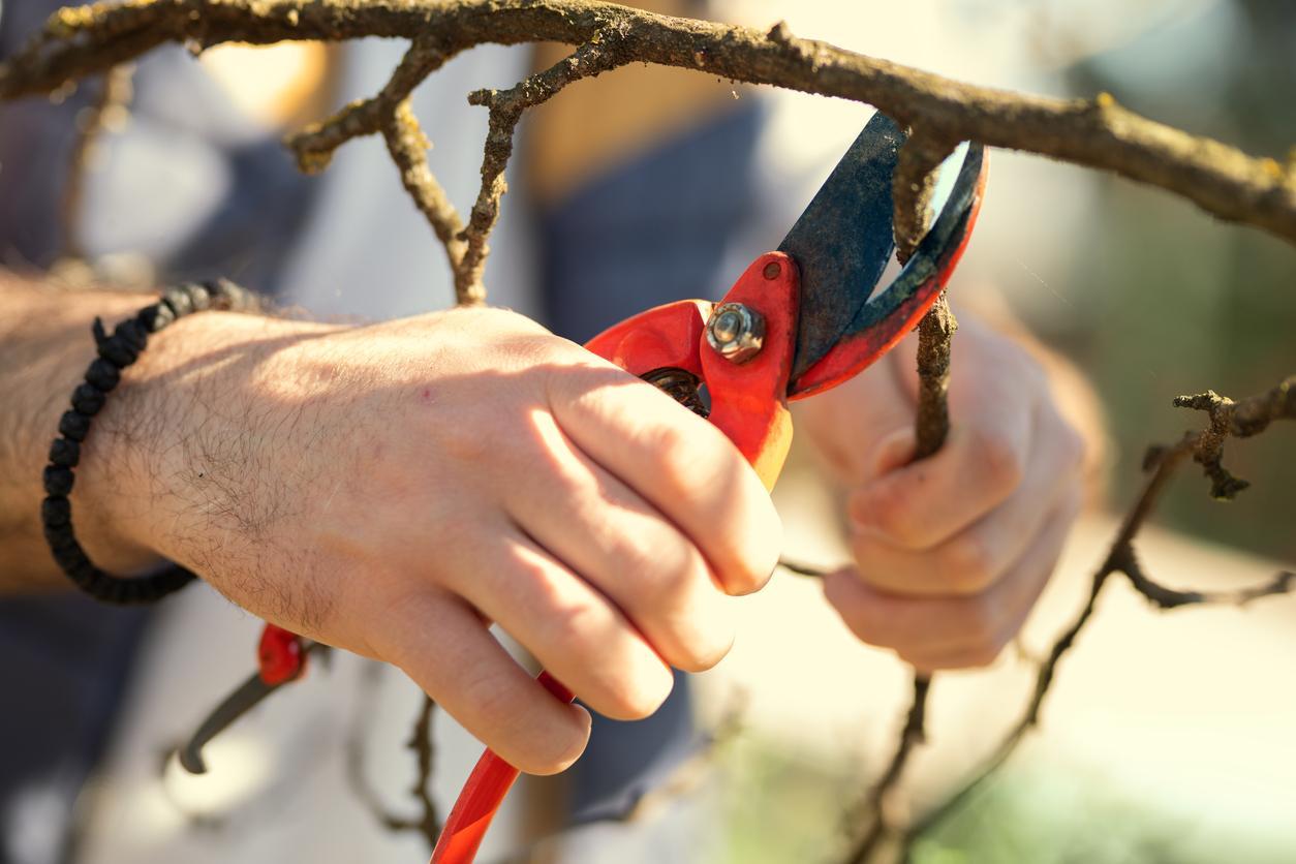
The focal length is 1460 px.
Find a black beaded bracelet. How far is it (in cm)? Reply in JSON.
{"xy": [80, 426], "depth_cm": 35.1}
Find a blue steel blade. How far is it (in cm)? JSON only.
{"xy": [843, 241], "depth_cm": 30.8}
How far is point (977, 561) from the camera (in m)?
0.40
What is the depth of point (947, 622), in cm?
41.5
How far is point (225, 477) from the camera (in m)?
0.31
